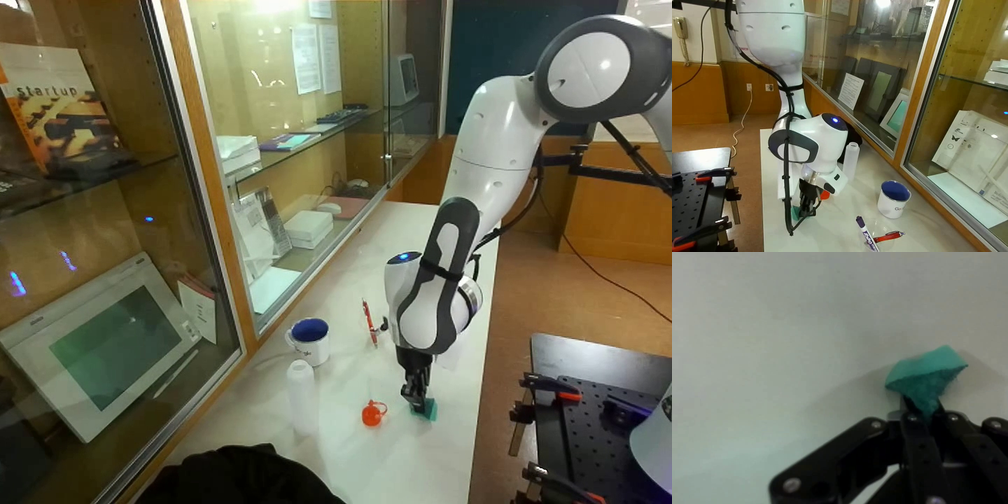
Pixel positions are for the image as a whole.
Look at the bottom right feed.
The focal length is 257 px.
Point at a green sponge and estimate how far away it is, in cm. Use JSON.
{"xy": [927, 371], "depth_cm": 14.4}
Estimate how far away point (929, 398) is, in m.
0.148
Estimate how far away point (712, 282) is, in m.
0.148
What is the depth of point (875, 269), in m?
0.159
